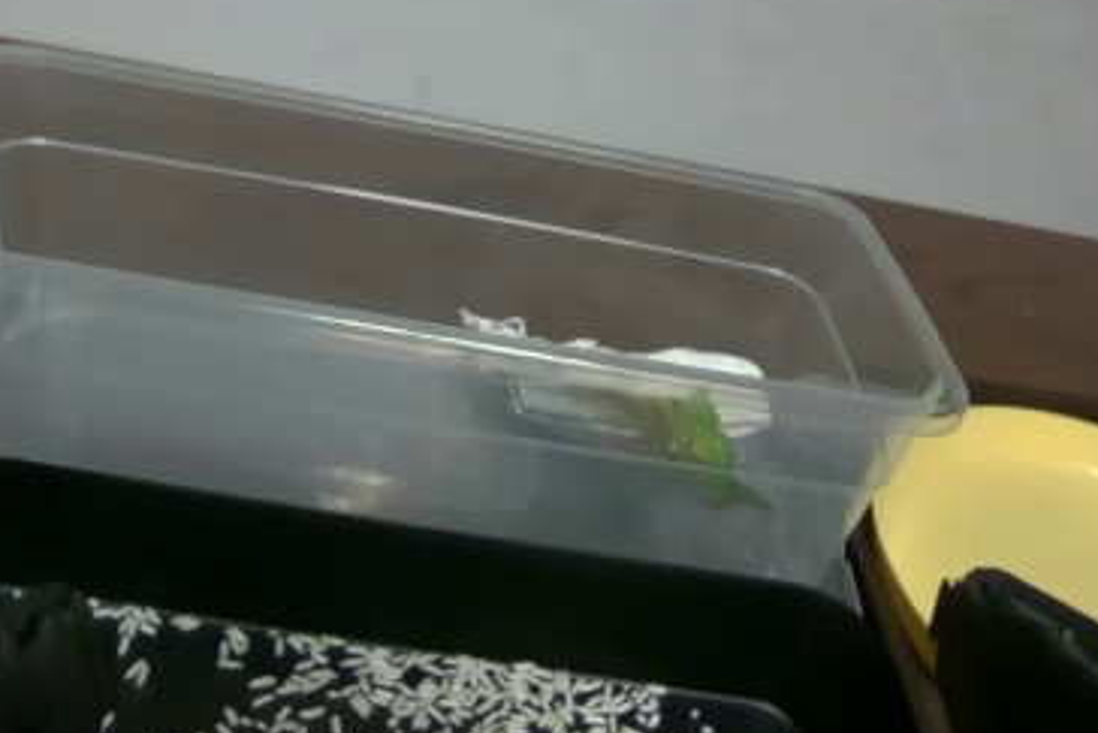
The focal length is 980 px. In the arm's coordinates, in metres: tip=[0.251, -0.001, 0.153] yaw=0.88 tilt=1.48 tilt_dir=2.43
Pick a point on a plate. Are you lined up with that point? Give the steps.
Plate: pixel (1036, 496)
Where the gripper would land if lowered vertically: below the picture
Error right in the picture: about 0.241 m
Error up in the picture: about 0.220 m
Picture right, in the arm's axes = (cos(yaw), sin(yaw)) = (cos(0.88), sin(0.88)) = (0.637, 0.771)
Picture up, in the arm's axes = (-sin(yaw), cos(yaw)) = (-0.771, 0.637)
Move = error right * picture right + error up * picture up = 0.241 * (0.637, 0.771) + 0.220 * (-0.771, 0.637) = (-0.016, 0.326) m
New position = tip + move = (0.251, -0.001) + (-0.016, 0.326) = (0.235, 0.325) m
Length of the move = sqrt((-0.016)^2 + 0.326^2) = 0.326 m
Lined up (within 0.02 m)? 0.326 >= 0.02, so no
